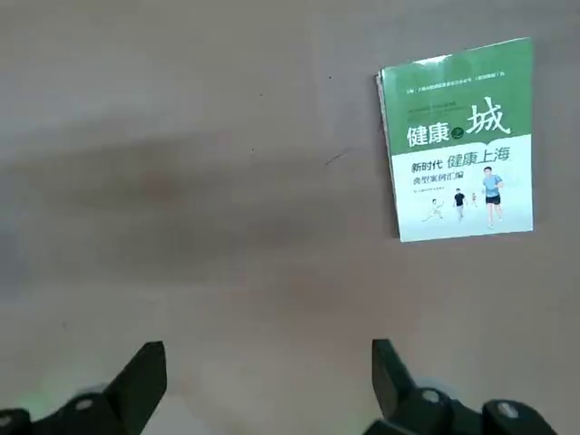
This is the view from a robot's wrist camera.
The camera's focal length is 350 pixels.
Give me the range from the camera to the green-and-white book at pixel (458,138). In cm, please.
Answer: 45.5 cm.
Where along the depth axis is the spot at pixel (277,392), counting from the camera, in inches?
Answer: 26.3 in.
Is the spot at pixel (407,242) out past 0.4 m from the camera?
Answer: Yep.
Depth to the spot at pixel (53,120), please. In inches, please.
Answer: 23.4 in.
